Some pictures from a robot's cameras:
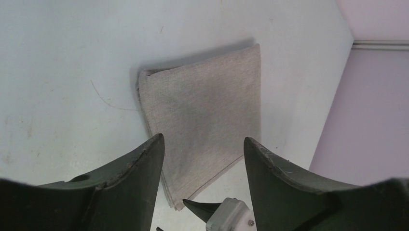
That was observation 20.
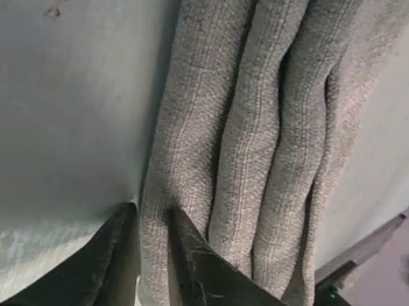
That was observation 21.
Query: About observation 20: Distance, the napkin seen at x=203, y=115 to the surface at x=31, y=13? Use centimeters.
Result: 24.7 centimeters
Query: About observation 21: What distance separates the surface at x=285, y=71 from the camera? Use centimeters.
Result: 13.2 centimeters
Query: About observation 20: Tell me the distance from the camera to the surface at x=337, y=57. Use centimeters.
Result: 73.4 centimeters
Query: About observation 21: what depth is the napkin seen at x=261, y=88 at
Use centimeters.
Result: 12.6 centimeters
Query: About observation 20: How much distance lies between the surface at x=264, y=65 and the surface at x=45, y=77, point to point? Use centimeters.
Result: 38.2 centimeters
